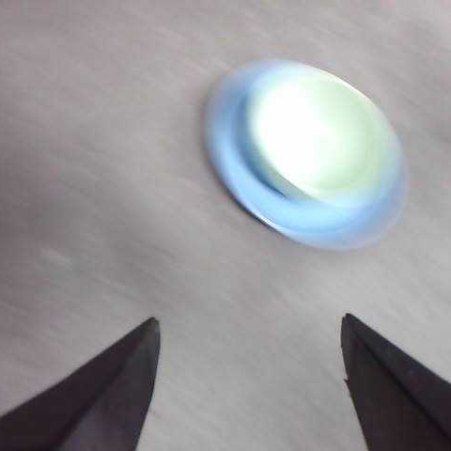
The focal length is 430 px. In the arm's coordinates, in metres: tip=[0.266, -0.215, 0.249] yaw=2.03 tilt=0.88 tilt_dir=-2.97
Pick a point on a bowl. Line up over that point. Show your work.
Bowl: at (316, 136)
Where the gripper would land: (157, 401)
Gap right in the picture ≈ 0.139 m
Gap up in the picture ≈ 0.261 m
Picture right, in the arm's axes = (cos(yaw), sin(yaw)) = (cos(2.03), sin(2.03)) = (-0.443, 0.896)
Picture up, in the arm's axes = (-sin(yaw), cos(yaw)) = (-0.896, -0.443)
Move = gap right × picture right + gap up × picture up = 0.139 × (-0.443, 0.896) + 0.261 × (-0.896, -0.443) = (-0.295, 0.009) m
Target = tip + move = (0.266, -0.215) + (-0.295, 0.009) = (-0.029, -0.206) m
Length of the move = √((-0.295)² + 0.009²) = 0.295 m
Lined up before the move (within 0.02 m)? 0.295 ≥ 0.02, so no
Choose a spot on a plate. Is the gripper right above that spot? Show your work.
Plate: at (231, 175)
Where the gripper would land: (157, 401)
Gap right in the picture ≈ 0.045 m
Gap up in the picture ≈ 0.188 m
Picture right, in the arm's axes = (cos(yaw), sin(yaw)) = (cos(2.03), sin(2.03)) = (-0.443, 0.896)
Picture up, in the arm's axes = (-sin(yaw), cos(yaw)) = (-0.896, -0.443)
Move = gap right × picture right + gap up × picture up = 0.045 × (-0.443, 0.896) + 0.188 × (-0.896, -0.443) = (-0.188, -0.043) m
Target = tip + move = (0.266, -0.215) + (-0.188, -0.043) = (0.078, -0.258) m
Length of the move = √((-0.188)² + (-0.043)²) = 0.193 m
Lined up (within 0.02 m)? 0.193 ≥ 0.02, so no
